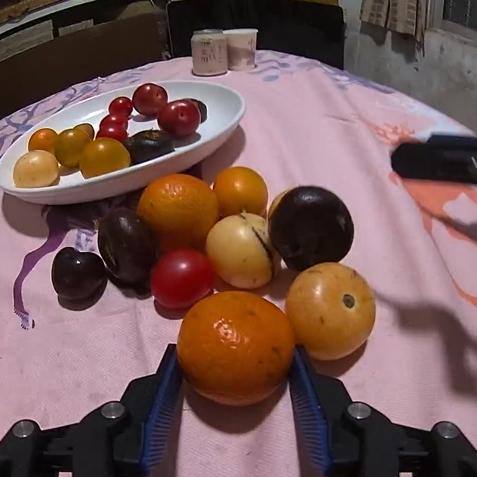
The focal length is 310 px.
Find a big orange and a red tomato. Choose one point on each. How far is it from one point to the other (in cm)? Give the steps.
Big orange: at (235, 336), depth ~ 9.9 cm
Red tomato: at (182, 278), depth ~ 14.3 cm
Offset in the image plane ~ 3.1 cm
Depth offset = 14.3 - 9.9 = 4.4 cm
Straight-line distance = sqrt(offset in the image plane**2 + depth offset**2) = sqrt(3.1**2 + 4.4**2) = 5.4 cm
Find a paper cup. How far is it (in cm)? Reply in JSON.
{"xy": [240, 39], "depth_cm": 44.5}
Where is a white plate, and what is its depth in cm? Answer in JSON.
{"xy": [224, 102], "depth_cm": 28.8}
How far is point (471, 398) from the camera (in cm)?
10.8
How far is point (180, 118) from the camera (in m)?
0.239
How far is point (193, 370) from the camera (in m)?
0.100
